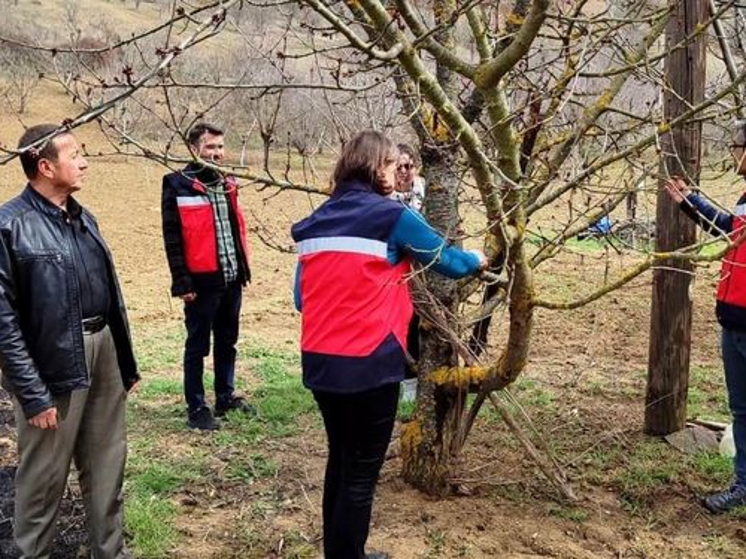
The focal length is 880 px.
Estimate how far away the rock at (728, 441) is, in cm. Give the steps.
Edges: (726, 424), (731, 458)
Actual size ≈ 18.1 cm
Apparent size = √((731 - 726)² + (458 - 424)²) = 34 px
Distance = focal length · actual size / apparent size = 880 · 18.1 / 34 = 468.5 cm
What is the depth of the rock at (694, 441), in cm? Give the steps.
Edges: (664, 439), (719, 434)
Actual size ≈ 30.9 cm
Apparent size = √((719 - 664)² + (439 - 434)²) = 55 px
Distance = focal length · actual size / apparent size = 880 · 30.9 / 55 = 494.4 cm
